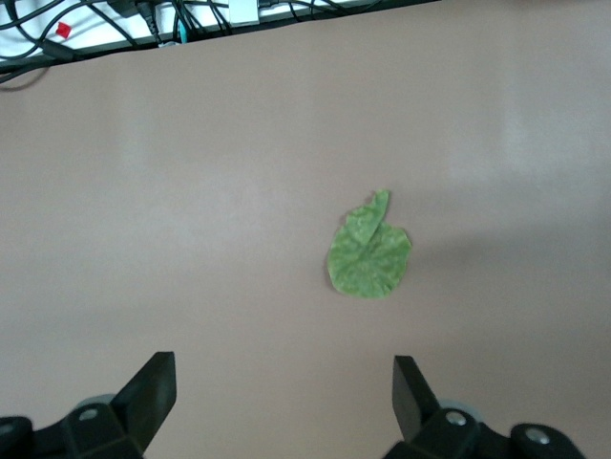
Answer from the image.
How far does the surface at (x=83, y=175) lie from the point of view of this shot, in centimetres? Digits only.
51.6

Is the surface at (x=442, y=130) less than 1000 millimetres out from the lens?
yes

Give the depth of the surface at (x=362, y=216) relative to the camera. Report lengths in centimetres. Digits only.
48.8

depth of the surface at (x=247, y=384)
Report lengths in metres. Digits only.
0.521

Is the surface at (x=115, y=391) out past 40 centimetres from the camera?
yes

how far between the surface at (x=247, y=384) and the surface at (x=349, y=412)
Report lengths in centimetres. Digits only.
14.9

